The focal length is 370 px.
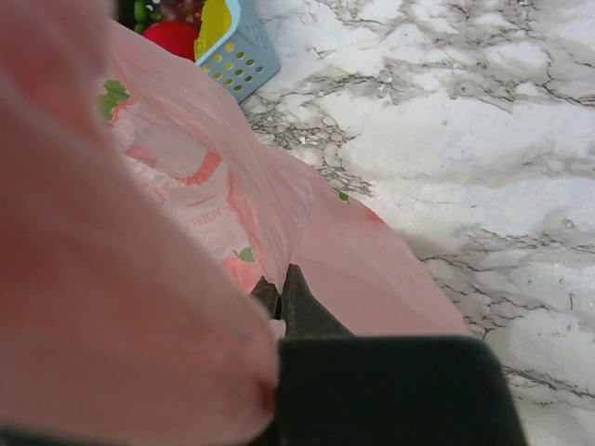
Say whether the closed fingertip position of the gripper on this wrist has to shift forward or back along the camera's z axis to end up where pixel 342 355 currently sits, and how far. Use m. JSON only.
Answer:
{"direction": "back", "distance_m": 0.116}

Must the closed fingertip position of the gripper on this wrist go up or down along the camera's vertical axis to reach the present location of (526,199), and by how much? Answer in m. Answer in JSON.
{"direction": "up", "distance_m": 0.038}

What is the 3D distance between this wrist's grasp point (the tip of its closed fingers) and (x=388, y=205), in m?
0.18

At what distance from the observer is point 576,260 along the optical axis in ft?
0.79

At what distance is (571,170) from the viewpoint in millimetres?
247

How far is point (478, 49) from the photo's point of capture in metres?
0.28

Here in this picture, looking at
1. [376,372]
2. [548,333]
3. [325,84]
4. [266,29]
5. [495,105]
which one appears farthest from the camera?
[266,29]

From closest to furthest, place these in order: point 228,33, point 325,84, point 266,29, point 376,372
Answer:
point 376,372 < point 228,33 < point 325,84 < point 266,29

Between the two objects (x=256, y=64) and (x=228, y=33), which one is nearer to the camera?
(x=228, y=33)

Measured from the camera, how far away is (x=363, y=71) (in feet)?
1.09

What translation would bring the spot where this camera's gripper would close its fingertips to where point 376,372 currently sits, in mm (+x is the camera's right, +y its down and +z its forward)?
(13, -7, -117)

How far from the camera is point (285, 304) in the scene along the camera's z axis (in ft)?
0.33

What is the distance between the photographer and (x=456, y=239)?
27.9 cm

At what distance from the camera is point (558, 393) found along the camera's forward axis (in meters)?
0.24

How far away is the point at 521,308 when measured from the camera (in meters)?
0.25

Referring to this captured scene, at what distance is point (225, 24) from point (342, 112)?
14.9 cm

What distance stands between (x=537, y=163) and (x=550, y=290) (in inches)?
3.52

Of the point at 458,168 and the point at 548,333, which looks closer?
the point at 548,333

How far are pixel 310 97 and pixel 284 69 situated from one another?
48mm

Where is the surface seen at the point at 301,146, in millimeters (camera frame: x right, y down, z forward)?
(2, -77, 356)

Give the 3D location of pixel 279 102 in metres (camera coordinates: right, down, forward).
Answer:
(-0.021, -0.126, 0.375)

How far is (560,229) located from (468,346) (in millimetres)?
269

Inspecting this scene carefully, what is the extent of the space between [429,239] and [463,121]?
3.79 inches

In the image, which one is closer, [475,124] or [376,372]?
[376,372]

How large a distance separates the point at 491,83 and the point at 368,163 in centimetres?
11.1

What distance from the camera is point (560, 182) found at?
25.0 centimetres

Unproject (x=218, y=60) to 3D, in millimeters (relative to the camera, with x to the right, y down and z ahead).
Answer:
(-74, -148, 326)
